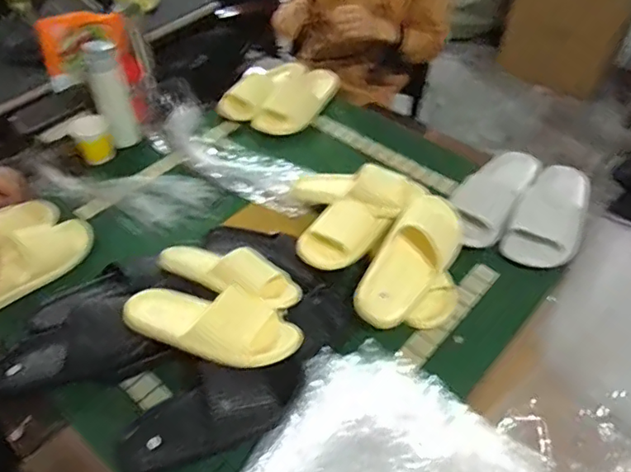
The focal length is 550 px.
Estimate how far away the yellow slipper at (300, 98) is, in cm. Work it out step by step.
Edge pixels: (323, 69), (269, 134)
Actual size across the view ≈ 19.6 cm
Apparent size = sqrt((323 - 269)^2 + (134 - 69)^2) = 85 px
Distance = focal length * actual size / apparent size = 550 * 19.6 / 85 = 126.8 cm
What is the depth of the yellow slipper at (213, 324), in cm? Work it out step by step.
Edge pixels: (134, 294), (297, 349)
Actual size across the view ≈ 23.9 cm
Apparent size = sqrt((297 - 134)^2 + (349 - 294)^2) = 172 px
Distance = focal length * actual size / apparent size = 550 * 23.9 / 172 = 76.4 cm
